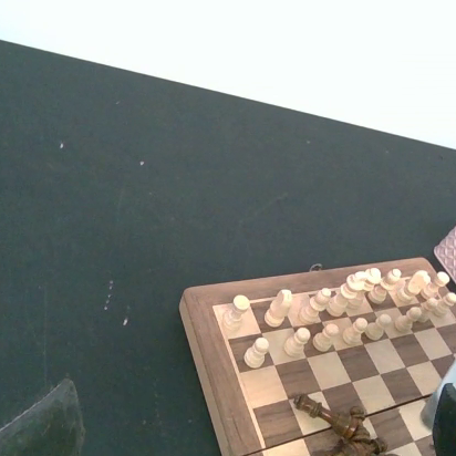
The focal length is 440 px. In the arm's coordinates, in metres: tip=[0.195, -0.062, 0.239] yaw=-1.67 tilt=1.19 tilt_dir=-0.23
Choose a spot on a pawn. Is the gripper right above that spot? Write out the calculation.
Pawn: pixel (254, 358)
Going straight down, the gripper lands: below the picture
Gap right in the picture: about 0.059 m
Gap up in the picture: about 0.127 m
Picture right, in the arm's axes = (cos(yaw), sin(yaw)) = (cos(-1.67), sin(-1.67)) = (-0.099, -0.995)
Picture up, in the arm's axes = (-sin(yaw), cos(yaw)) = (0.995, -0.099)
Move = gap right * picture right + gap up * picture up = 0.059 * (-0.099, -0.995) + 0.127 * (0.995, -0.099) = (0.121, -0.071) m
Target = tip + move = (0.195, -0.062) + (0.121, -0.071) = (0.316, -0.133) m
Length of the move = sqrt(0.121^2 + (-0.071)^2) = 0.140 m
Lined up (within 0.02 m)? 0.140 >= 0.02, so no
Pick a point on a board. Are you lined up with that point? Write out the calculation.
Board: pixel (380, 375)
Going straight down, the gripper lands: below the picture
Gap right in the picture: about 0.176 m
Gap up in the picture: about 0.137 m
Picture right, in the arm's axes = (cos(yaw), sin(yaw)) = (cos(-1.67), sin(-1.67)) = (-0.099, -0.995)
Picture up, in the arm's axes = (-sin(yaw), cos(yaw)) = (0.995, -0.099)
Move = gap right * picture right + gap up * picture up = 0.176 * (-0.099, -0.995) + 0.137 * (0.995, -0.099) = (0.119, -0.189) m
Target = tip + move = (0.195, -0.062) + (0.119, -0.189) = (0.314, -0.251) m
Length of the move = sqrt(0.119^2 + (-0.189)^2) = 0.223 m
Lined up (within 0.02 m)? 0.223 >= 0.02, so no
